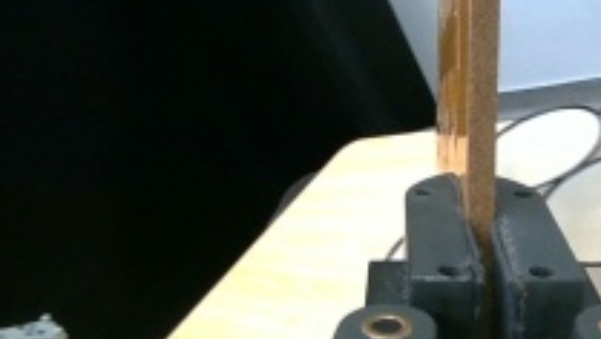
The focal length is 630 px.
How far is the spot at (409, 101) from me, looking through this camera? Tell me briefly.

Depth: 1.77 metres.

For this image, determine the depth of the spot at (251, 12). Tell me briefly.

Somewhere near 1.71 metres.

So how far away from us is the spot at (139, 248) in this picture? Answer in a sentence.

That's 1.53 metres.

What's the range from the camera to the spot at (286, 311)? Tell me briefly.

0.55 metres.

